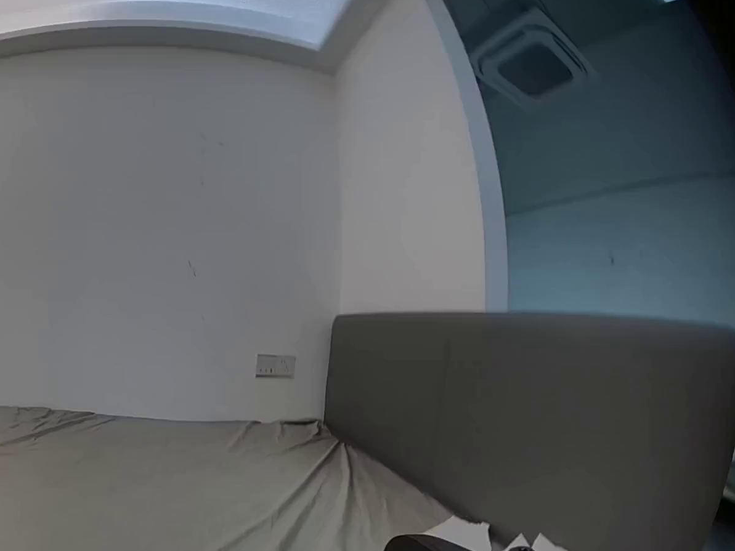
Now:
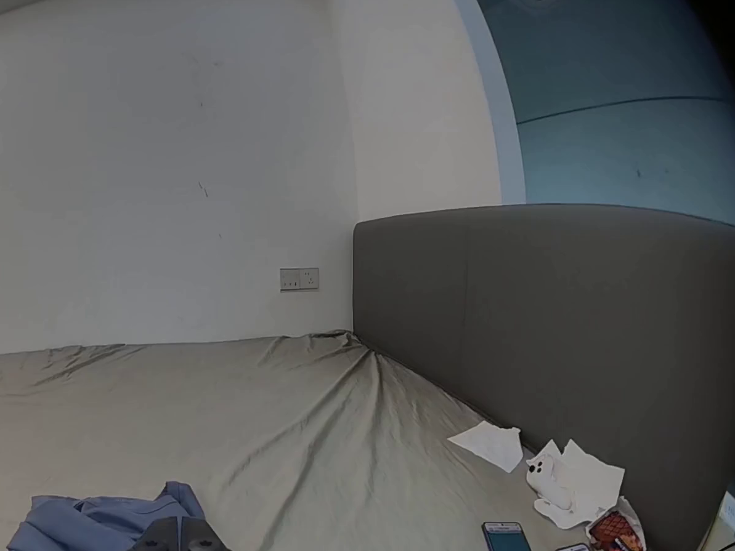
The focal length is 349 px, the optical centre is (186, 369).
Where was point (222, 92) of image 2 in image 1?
[223, 172]
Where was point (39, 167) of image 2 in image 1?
[34, 220]
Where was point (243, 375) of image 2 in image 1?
[214, 461]
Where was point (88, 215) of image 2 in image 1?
[75, 277]
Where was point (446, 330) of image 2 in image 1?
[419, 428]
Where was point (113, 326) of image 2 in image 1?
[85, 393]
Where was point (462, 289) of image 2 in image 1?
[439, 390]
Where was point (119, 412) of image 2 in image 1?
[86, 489]
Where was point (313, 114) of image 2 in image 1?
[307, 204]
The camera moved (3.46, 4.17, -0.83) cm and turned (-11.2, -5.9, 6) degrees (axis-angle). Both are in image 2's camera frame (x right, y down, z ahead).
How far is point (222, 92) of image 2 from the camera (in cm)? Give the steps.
Match in image 1: (223, 172)
Lens distortion: too large to triangulate
Estimated depth ≈ 118.3 cm
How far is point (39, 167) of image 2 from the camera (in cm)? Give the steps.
Match in image 1: (34, 220)
Lens distortion: too large to triangulate
Estimated depth ≈ 128.9 cm
